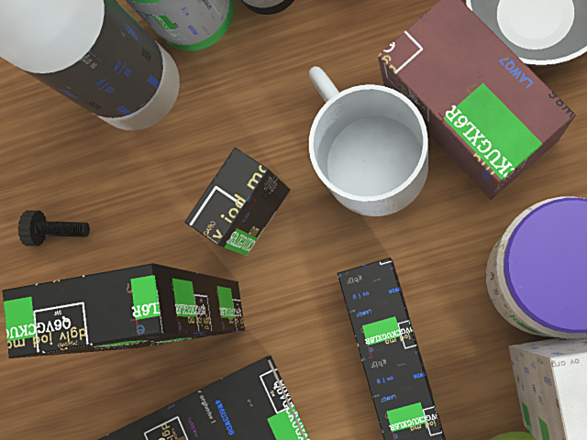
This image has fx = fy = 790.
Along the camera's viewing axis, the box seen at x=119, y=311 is 42.9 cm out.
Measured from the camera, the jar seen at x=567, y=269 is 45.2 cm away.
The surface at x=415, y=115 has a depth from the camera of 53.1 cm.
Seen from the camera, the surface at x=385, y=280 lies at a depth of 55.2 cm.
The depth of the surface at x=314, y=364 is 59.8 cm.
